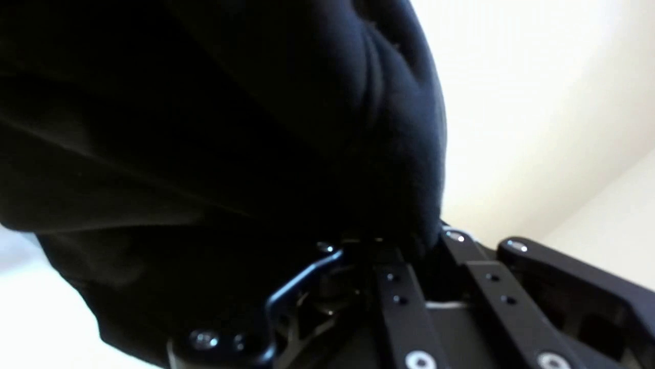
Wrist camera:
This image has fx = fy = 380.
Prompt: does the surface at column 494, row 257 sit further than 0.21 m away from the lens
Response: no

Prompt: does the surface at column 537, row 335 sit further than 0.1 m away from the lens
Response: no

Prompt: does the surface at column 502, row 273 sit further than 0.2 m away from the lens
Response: no

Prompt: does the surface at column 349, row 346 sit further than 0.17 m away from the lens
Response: no

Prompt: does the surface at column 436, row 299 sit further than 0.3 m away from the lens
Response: no

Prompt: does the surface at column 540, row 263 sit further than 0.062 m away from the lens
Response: yes

